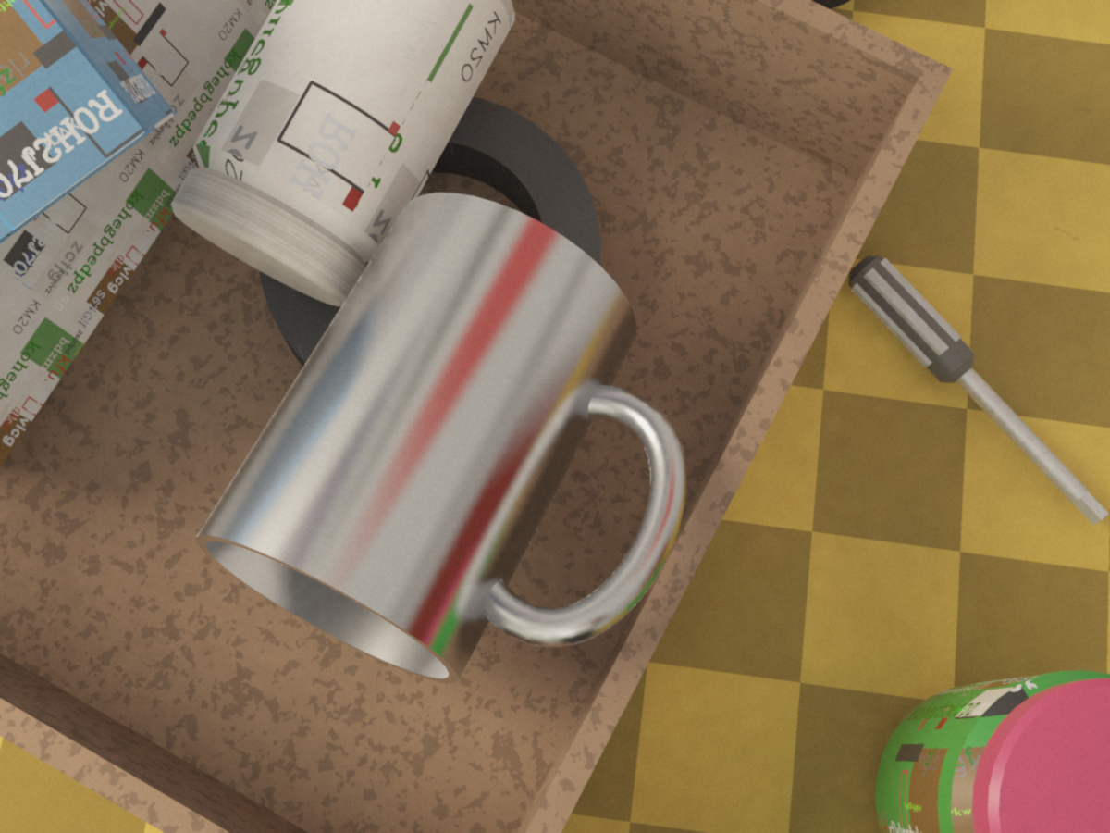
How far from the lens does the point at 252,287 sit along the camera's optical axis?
432 millimetres

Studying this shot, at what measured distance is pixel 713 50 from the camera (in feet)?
1.379

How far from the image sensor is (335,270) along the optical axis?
36.2 cm

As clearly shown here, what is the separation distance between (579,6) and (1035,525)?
23.8 cm

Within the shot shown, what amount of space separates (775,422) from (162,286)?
0.217m

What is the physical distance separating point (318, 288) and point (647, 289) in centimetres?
12.3

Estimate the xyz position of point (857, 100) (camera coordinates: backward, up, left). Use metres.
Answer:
(-0.404, 0.103, -0.099)

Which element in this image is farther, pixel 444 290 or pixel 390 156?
pixel 390 156

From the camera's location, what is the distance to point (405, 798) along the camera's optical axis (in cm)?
39.0

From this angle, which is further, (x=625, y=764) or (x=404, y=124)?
(x=625, y=764)

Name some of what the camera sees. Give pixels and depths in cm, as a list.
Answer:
- screwdriver [956, 366]: 41.9 cm

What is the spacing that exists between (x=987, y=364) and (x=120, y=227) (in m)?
0.294

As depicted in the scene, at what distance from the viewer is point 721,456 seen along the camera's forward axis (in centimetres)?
35.2

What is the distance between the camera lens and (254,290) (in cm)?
43.2

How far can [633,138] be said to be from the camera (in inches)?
17.73

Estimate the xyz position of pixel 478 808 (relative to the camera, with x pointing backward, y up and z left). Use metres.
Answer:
(-0.390, -0.123, 0.024)

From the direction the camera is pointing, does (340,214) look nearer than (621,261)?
Yes

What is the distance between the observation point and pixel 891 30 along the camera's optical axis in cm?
46.9
